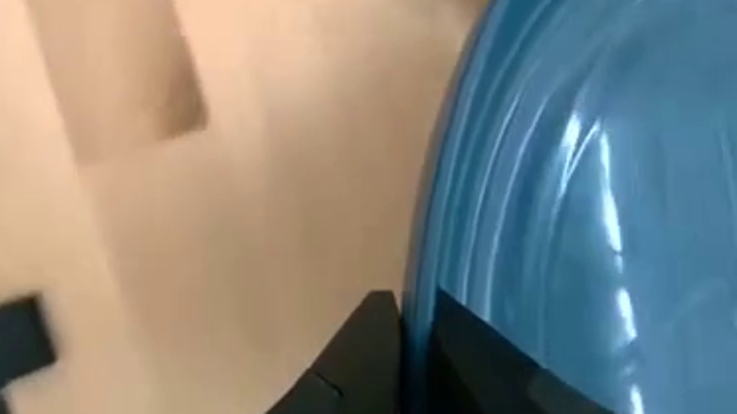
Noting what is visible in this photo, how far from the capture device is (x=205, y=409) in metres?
0.219

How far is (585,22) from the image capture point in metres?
0.131

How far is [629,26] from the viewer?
0.136 m

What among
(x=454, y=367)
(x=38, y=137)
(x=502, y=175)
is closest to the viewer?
(x=454, y=367)

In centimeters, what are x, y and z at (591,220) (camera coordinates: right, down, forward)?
(4.6, 0.3, 13.7)

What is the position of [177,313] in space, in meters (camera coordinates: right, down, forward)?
(-0.065, 0.036, 0.217)

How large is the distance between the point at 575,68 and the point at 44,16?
0.167 m

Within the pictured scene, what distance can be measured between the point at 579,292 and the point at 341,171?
0.375 ft

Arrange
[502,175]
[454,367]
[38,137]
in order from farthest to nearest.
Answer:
[38,137]
[502,175]
[454,367]

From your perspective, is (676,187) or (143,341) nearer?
(676,187)

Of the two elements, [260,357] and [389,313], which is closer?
[389,313]

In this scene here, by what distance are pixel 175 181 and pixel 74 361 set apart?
2.67 inches

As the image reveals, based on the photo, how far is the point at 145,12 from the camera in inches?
8.40

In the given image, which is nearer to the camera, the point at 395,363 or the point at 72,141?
the point at 395,363

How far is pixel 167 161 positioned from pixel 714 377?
0.169 meters

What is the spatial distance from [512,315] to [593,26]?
60 millimetres

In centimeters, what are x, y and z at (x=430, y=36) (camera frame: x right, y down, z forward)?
(2.3, -6.3, 24.2)

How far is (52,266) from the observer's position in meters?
0.205

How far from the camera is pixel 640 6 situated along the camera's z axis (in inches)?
5.37

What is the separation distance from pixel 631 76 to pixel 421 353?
0.085m

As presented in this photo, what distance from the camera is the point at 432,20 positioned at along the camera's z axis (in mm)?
242

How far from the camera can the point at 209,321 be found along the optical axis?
22.0 centimetres

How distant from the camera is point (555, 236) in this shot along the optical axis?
0.134 meters
